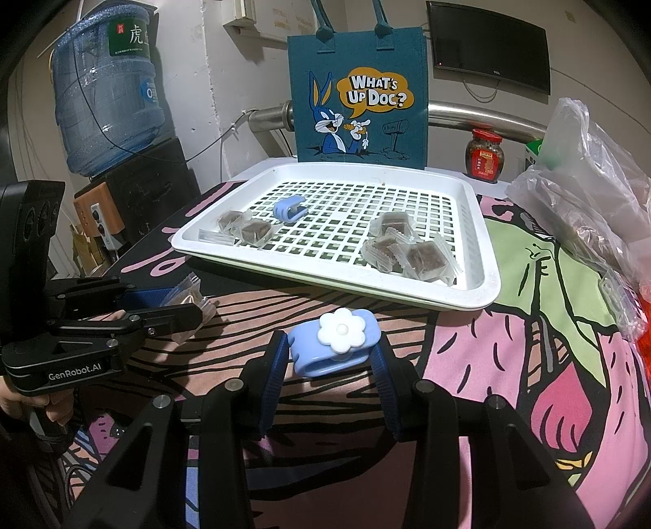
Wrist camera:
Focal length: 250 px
Which is the more distant of the white flower and the white perforated tray?
white perforated tray
Say the depth of the red-lidded jar. Give it in mm. Digits only.
368
In this image, is the white flower narrower than 8mm? Return a boolean.
False
